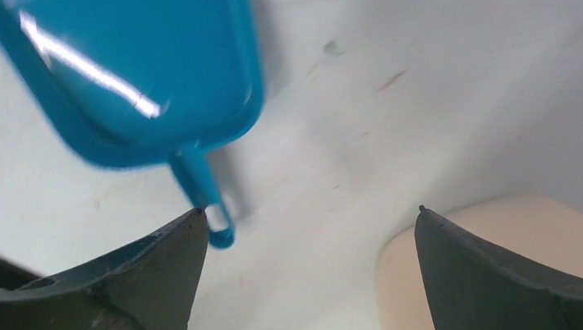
From the lens, the spot at pixel (488, 16) is about twenty-three centimetres away.
The spot at pixel (406, 158) is at a depth of twenty-six centimetres.
Along the camera's viewing axis, the spot at pixel (539, 277) is eight centimetres out.
